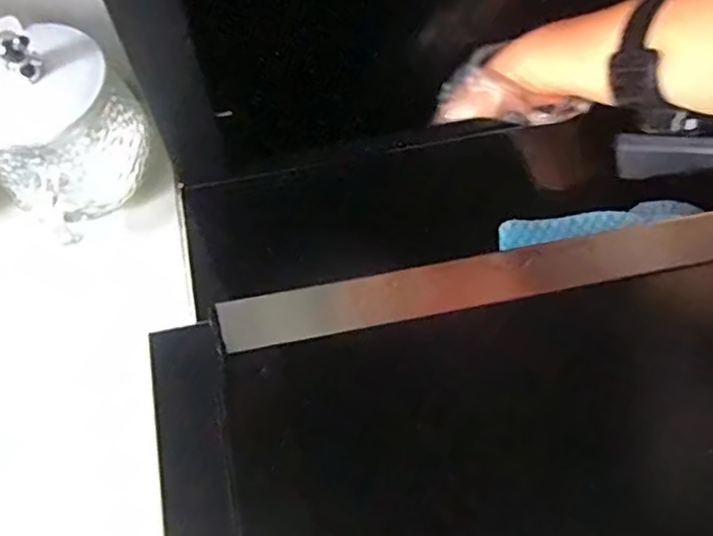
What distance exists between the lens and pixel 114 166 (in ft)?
1.226

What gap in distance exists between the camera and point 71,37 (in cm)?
35.5

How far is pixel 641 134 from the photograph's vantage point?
0.387 meters

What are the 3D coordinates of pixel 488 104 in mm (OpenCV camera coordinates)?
(90, -112, 435)

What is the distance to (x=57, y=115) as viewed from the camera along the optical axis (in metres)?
0.337

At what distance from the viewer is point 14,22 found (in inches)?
13.86

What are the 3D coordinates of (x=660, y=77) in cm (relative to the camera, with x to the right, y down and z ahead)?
(16.3, -10.2, 34.6)

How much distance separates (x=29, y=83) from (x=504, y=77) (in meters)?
0.297

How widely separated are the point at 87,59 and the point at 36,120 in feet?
0.148

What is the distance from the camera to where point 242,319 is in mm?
296

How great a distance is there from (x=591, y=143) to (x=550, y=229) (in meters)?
0.119

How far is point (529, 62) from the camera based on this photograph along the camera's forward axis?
0.417 m

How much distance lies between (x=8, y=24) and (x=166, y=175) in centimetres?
12.1

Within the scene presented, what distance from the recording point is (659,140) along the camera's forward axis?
37.8cm

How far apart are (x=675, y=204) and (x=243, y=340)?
258 mm

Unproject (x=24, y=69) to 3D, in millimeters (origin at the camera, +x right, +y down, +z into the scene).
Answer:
(-179, -107, 333)

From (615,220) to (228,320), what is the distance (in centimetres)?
21.3

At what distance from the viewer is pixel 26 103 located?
33.4cm
